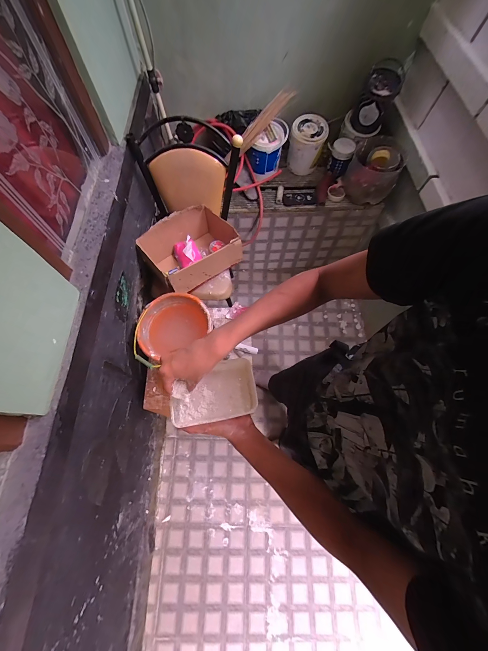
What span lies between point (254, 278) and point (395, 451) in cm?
154.7

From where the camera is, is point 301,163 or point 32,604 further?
point 301,163

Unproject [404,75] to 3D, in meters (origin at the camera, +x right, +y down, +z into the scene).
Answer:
(0.651, -1.016, 1.016)

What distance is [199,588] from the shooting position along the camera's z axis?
114.2 centimetres

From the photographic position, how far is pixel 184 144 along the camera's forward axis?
0.937 m

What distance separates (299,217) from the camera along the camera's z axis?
53.04 inches

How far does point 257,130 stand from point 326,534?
144.8 centimetres

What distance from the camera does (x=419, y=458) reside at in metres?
0.250

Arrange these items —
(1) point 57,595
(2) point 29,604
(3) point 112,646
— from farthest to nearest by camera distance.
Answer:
(3) point 112,646 > (1) point 57,595 > (2) point 29,604

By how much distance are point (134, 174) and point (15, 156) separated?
0.518m

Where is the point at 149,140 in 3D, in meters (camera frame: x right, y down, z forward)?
(-0.433, -0.848, 1.149)

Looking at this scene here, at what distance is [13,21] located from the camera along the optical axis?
0.512 m

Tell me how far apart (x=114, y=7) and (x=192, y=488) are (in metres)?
1.983

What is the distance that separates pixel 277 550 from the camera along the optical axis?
3.928ft

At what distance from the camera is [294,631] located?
1082 millimetres

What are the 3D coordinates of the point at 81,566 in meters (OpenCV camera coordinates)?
(-0.442, 0.652, 0.678)

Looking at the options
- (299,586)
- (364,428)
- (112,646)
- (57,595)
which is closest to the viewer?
(364,428)

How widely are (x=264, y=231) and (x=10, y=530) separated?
1.457 meters

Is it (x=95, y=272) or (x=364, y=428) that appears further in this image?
(x=95, y=272)

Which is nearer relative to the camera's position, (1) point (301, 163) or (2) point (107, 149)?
(2) point (107, 149)

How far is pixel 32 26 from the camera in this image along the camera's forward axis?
1.821 ft

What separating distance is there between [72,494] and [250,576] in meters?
1.013

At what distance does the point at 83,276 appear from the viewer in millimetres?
689
